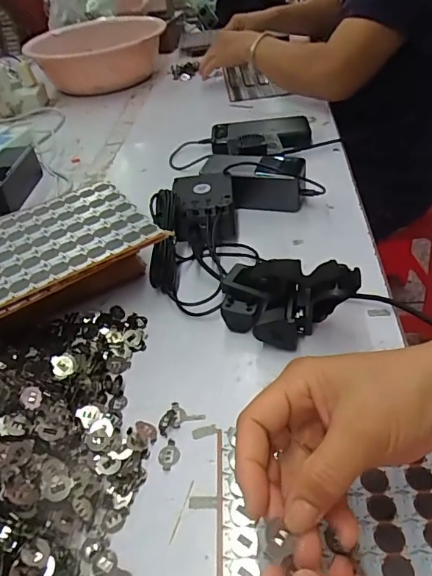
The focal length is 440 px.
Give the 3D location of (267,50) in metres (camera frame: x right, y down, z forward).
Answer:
(0.096, -0.446, 0.835)

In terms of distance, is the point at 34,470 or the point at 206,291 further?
the point at 206,291

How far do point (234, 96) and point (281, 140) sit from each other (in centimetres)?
30.8

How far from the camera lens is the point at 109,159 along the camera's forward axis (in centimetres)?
77.2

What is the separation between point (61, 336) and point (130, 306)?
7.5cm

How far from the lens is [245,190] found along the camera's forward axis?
56.4cm

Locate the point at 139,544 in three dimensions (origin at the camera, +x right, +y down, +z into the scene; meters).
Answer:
(-0.051, 0.169, 0.293)

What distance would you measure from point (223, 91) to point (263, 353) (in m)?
0.728

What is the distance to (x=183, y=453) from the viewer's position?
0.338 m

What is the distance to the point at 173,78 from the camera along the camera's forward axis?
3.515 ft

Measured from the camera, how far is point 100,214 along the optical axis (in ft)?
1.549

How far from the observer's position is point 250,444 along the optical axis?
9.07 inches

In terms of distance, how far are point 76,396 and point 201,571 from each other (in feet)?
0.536

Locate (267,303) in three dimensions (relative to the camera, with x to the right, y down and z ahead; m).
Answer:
(0.046, 0.014, 0.400)

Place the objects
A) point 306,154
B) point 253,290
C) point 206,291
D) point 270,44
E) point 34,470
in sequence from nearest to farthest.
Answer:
point 34,470 → point 253,290 → point 206,291 → point 306,154 → point 270,44

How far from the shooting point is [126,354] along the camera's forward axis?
414 millimetres

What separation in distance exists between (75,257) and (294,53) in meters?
0.567

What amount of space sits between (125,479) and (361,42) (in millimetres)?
713

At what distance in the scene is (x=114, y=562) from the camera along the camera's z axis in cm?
28.7

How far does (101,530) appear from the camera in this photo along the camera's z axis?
30.3 cm

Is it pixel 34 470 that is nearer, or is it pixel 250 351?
pixel 34 470

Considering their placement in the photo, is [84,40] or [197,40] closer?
[84,40]

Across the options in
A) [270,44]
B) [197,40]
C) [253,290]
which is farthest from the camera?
[197,40]
